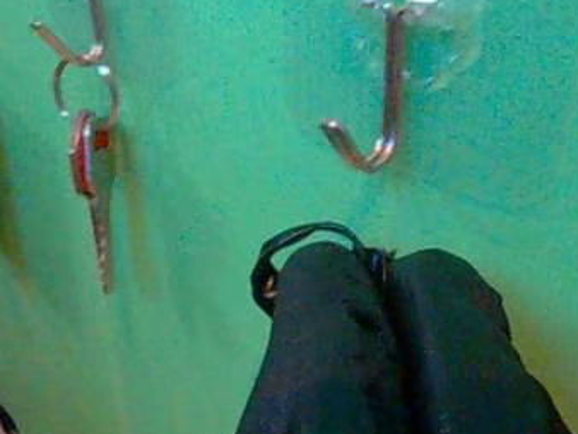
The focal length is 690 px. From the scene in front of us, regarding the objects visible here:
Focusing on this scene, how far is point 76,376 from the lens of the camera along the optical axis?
0.883 ft

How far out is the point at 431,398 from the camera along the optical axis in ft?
0.22

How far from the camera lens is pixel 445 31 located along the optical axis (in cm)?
9.9

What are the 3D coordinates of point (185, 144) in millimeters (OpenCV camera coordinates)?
(-22, -16, 151)

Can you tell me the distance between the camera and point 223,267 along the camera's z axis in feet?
0.53

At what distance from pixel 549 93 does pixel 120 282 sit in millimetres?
143

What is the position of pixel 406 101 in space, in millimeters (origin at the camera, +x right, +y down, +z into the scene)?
(19, -18, 108)

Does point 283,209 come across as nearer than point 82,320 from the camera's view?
Yes

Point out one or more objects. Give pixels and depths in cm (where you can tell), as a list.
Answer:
- red-headed key (94, 161): 17.2 cm
- key ring (289, 245)

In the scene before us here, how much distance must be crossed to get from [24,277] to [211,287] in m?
0.13

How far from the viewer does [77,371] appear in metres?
0.27

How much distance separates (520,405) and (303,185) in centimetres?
6.9

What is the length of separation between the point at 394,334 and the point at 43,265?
0.19 meters

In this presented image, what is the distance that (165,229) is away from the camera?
17.2cm

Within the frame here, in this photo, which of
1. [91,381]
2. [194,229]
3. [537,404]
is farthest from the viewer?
[91,381]

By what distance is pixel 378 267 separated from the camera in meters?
0.11

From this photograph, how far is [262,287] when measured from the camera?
12.8cm

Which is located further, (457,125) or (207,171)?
(207,171)
